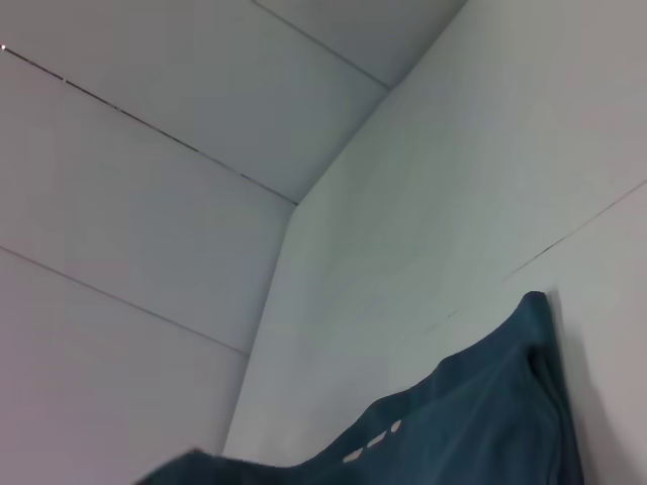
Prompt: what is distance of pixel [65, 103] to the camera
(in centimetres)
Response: about 114.5 centimetres

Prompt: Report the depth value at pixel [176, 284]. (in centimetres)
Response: about 110.4 centimetres

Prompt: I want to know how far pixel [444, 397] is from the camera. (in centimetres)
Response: about 47.8 centimetres

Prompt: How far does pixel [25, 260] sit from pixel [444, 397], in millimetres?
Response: about 788 millimetres

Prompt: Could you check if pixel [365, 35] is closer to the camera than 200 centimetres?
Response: yes

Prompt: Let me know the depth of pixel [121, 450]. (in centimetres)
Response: about 92.8 centimetres

